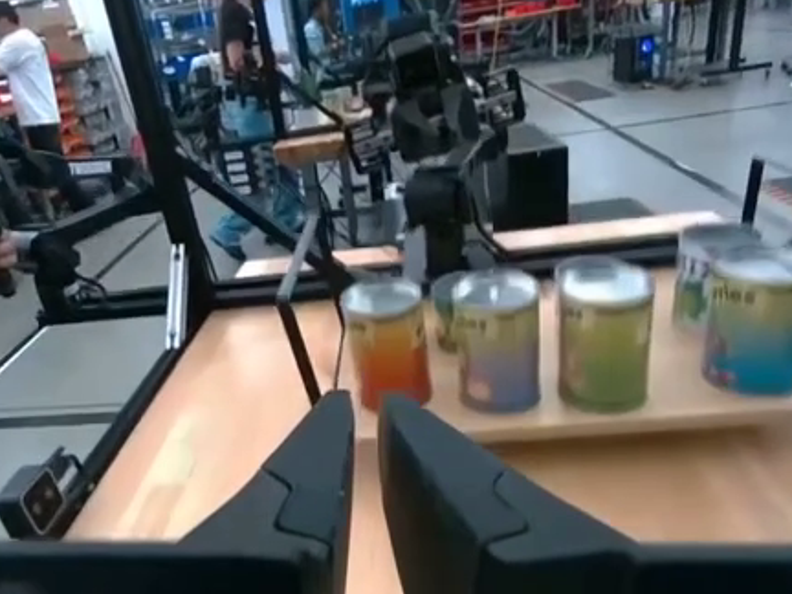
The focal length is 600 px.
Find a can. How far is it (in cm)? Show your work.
Location: (492, 341)
Edge pixels: (495, 270), (495, 411)
Apparent size = 411 - 270 = 141 px
Physical size ≈ 11.5 cm
Distance from the camera = focal length × physical size / apparent size = 600 × 11.5 / 141 = 48.9 cm
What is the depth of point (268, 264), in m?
0.979
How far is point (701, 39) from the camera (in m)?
3.822
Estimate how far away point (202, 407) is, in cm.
65.7
